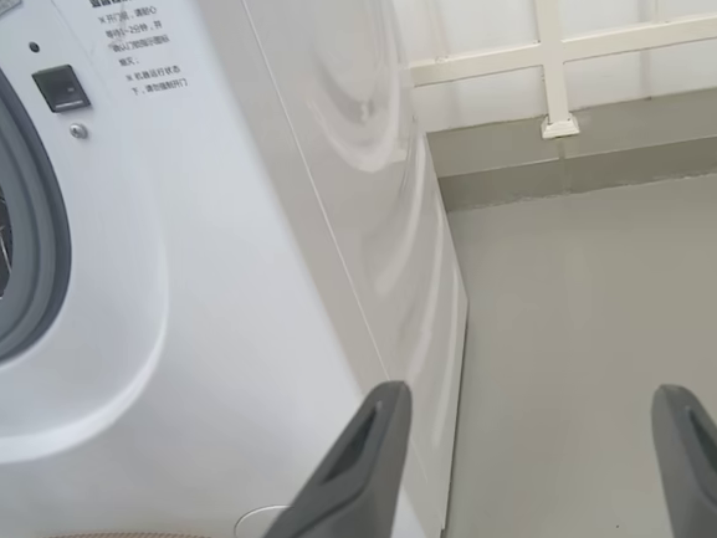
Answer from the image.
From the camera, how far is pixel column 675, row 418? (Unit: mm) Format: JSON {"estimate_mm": 91}
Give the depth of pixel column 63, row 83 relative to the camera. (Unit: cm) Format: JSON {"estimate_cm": 35.7}
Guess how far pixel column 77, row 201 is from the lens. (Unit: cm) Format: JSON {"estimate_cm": 39.9}
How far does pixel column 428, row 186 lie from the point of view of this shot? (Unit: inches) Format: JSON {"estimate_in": 27.9}
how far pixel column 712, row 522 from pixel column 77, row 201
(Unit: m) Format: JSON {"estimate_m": 0.390}
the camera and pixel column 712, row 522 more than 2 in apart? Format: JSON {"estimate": true}
